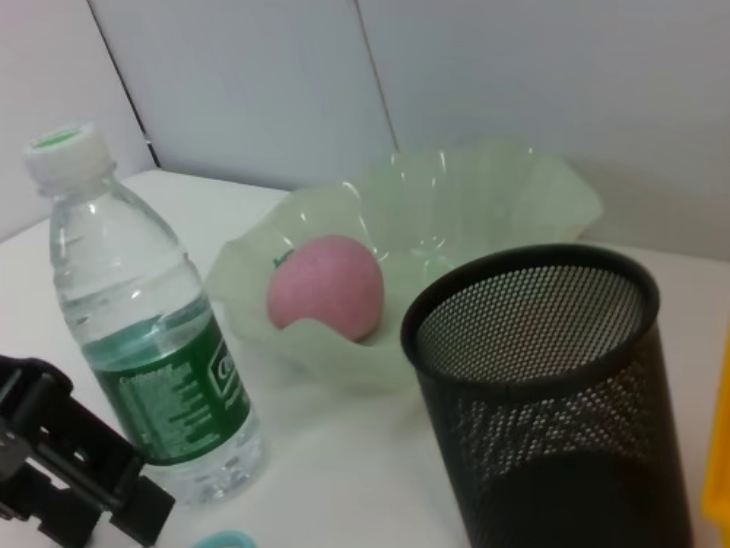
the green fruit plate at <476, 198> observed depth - 542 millimeters
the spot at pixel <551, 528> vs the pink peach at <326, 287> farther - the pink peach at <326, 287>
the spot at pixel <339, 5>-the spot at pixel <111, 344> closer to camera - the spot at pixel <111, 344>
